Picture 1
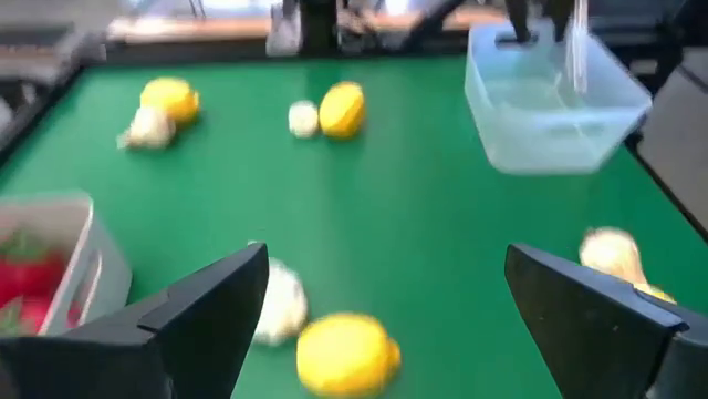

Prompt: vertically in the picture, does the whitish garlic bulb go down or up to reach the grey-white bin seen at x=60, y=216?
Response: down

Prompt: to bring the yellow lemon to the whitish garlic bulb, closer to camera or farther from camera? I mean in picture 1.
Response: farther

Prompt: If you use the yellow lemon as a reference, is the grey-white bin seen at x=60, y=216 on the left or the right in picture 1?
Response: left

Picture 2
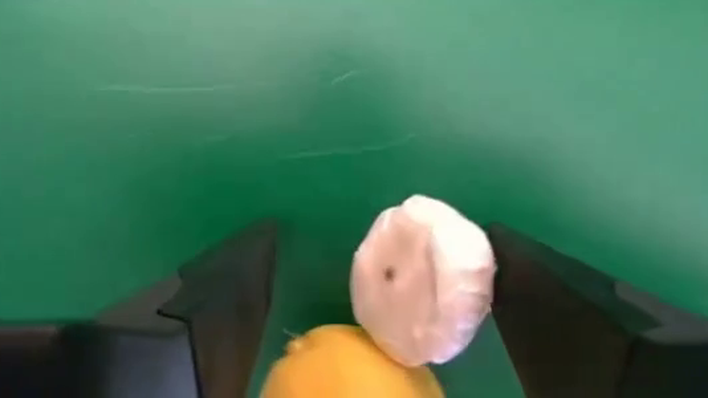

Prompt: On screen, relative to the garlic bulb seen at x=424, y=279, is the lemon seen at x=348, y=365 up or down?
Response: down

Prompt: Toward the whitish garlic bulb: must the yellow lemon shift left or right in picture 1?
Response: left

